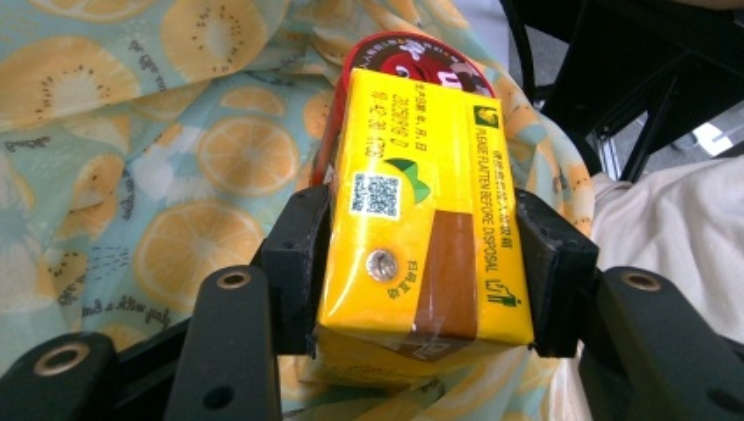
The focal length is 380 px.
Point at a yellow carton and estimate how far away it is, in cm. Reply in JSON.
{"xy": [425, 306], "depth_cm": 7.3}
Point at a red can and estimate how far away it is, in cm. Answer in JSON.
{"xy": [406, 55], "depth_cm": 15.0}
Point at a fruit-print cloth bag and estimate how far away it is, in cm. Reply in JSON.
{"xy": [165, 93], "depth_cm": 18.1}
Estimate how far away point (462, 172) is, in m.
0.090
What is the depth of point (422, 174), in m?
0.088
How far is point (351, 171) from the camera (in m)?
0.084
